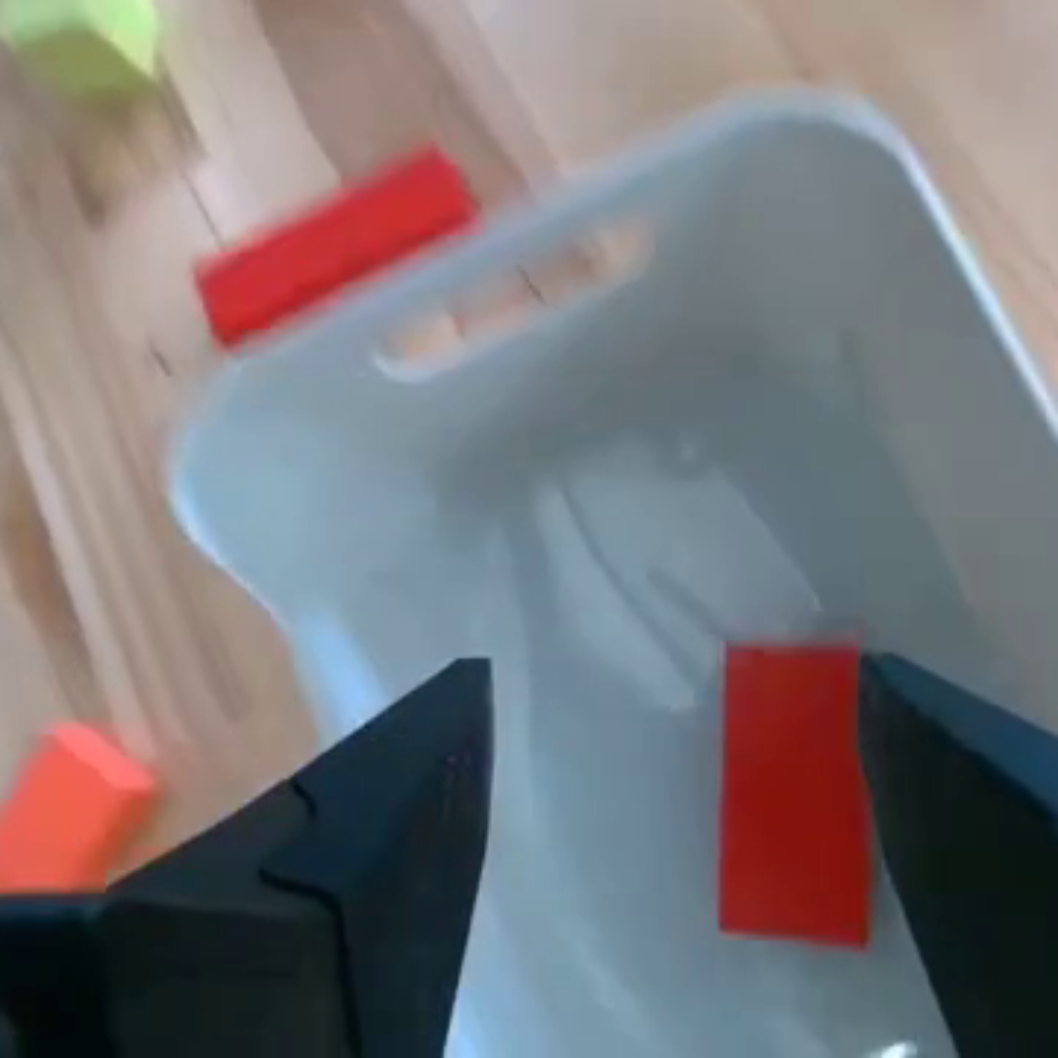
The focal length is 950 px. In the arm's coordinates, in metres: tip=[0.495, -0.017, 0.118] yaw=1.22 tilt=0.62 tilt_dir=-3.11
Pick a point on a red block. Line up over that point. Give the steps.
Red block: at (797, 794)
Where the gripper would land: (764, 716)
Gap right in the image ≈ 0.007 m
Gap up in the image ≈ -0.016 m
Image right, in the arm's axes = (cos(yaw), sin(yaw)) = (cos(1.22), sin(1.22)) = (0.344, 0.939)
Image up, in the arm's axes = (-sin(yaw), cos(yaw)) = (-0.939, 0.344)
Move = gap right · image right + gap up · image up = 0.007 · (0.344, 0.939) + (-0.016) · (-0.939, 0.344) = (0.017, 0.001) m
New position = tip + move = (0.495, -0.017) + (0.017, 0.001) = (0.512, -0.016) m
Distance to move = √(0.017² + 0.001²) = 0.017 m
Already lined up (within 0.02 m)? 0.017 < 0.02, so yes
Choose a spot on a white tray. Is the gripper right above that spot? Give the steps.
White tray: at (1018, 474)
Where the gripper would land: (764, 716)
Gap right in the image ≈ 0.048 m
Gap up in the image ≈ 0.040 m
Image right, in the arm's axes = (cos(yaw), sin(yaw)) = (cos(1.22), sin(1.22)) = (0.344, 0.939)
Image up, in the arm's axes = (-sin(yaw), cos(yaw)) = (-0.939, 0.344)
Move = gap right · image right + gap up · image up = 0.048 · (0.344, 0.939) + 0.040 · (-0.939, 0.344) = (-0.021, 0.059) m
New position = tip + move = (0.495, -0.017) + (-0.021, 0.059) = (0.474, 0.042) m
Distance to move = √((-0.021)² + 0.059²) = 0.063 m
Lined up (within 0.02 m)? 0.063 ≥ 0.02, so no
